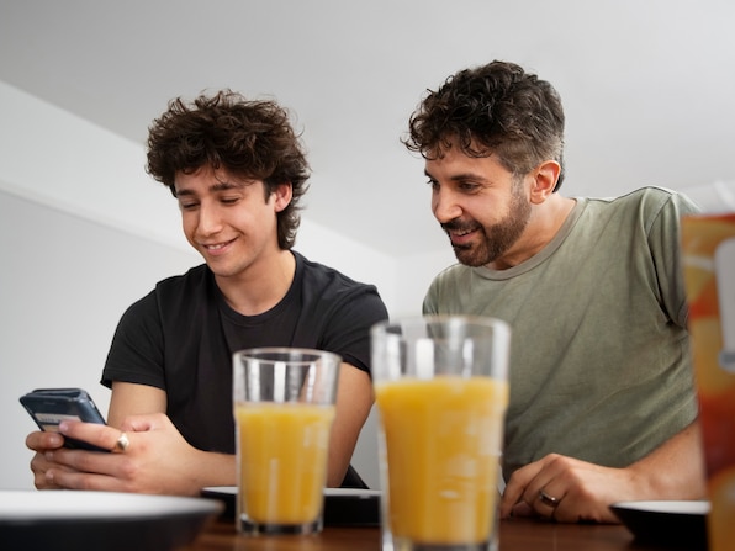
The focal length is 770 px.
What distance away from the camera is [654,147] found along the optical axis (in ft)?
15.1

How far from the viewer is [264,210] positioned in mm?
1829

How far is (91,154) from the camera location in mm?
4399

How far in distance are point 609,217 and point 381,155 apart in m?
3.22

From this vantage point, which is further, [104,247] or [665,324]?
[104,247]

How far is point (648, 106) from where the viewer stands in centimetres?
410

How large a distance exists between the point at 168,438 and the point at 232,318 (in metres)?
0.49

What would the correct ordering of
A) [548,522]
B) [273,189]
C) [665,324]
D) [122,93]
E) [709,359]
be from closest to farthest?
[709,359] → [548,522] → [665,324] → [273,189] → [122,93]

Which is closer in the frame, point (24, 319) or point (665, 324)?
point (665, 324)

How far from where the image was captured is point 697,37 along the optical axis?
347 cm

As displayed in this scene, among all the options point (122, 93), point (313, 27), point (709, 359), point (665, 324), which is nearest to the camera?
point (709, 359)

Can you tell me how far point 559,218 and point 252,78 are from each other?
2.60 metres

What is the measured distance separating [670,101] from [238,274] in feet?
10.4

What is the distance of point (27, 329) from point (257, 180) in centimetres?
266

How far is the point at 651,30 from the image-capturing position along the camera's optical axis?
339cm

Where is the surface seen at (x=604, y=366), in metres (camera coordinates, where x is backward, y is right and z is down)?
(-1.53, 0.47, 0.18)

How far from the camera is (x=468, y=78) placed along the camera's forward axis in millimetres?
1848

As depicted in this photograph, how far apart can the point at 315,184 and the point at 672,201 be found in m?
3.82

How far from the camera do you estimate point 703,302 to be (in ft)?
1.31

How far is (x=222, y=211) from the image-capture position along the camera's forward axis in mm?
1754

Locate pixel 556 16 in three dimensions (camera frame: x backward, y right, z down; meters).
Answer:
(-3.29, 0.81, -1.11)

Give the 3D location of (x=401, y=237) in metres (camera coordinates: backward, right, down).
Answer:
(-6.29, 0.28, -0.31)

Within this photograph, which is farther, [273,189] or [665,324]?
[273,189]
